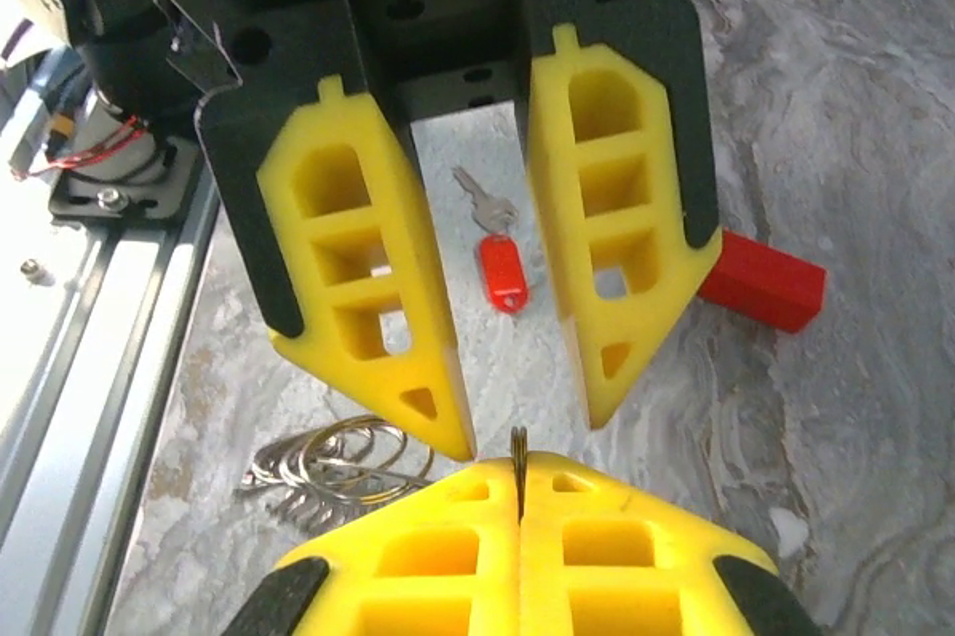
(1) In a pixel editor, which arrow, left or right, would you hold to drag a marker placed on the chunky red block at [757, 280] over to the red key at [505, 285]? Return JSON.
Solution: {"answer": "left"}
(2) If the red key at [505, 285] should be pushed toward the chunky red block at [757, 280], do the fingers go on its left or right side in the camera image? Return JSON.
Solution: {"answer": "left"}
